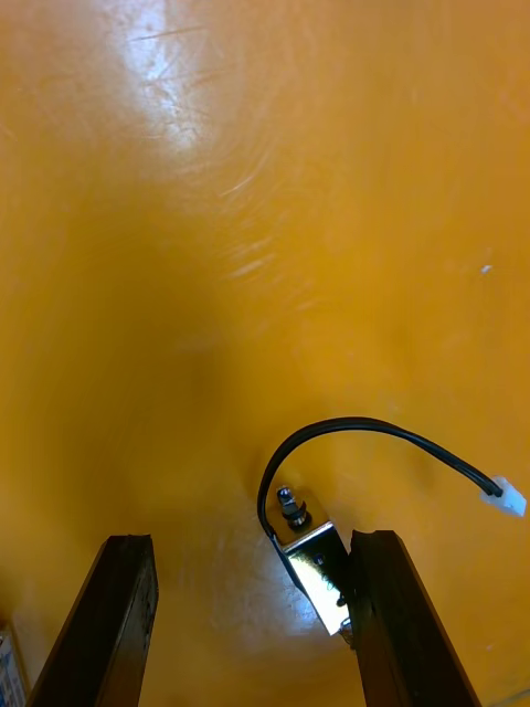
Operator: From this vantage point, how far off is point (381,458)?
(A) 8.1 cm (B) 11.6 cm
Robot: B
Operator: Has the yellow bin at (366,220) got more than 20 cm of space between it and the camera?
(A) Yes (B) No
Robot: B
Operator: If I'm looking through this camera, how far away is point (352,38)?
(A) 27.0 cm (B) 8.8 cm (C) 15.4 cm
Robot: B
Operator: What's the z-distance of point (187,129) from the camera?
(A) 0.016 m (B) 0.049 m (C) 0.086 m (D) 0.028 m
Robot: C
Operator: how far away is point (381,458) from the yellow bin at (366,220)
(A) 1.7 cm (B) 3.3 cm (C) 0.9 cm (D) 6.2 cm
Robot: D
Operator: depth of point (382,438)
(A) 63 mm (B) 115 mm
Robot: B
